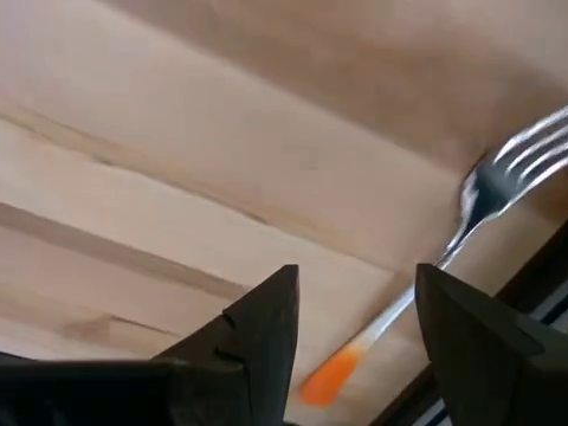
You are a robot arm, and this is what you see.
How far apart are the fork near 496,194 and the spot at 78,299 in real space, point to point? 187 mm
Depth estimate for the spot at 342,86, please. 124 mm
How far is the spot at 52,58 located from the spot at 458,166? 140 mm
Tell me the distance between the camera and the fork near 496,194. 139 mm
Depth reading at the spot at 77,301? 186 mm
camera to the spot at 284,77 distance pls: 124 mm
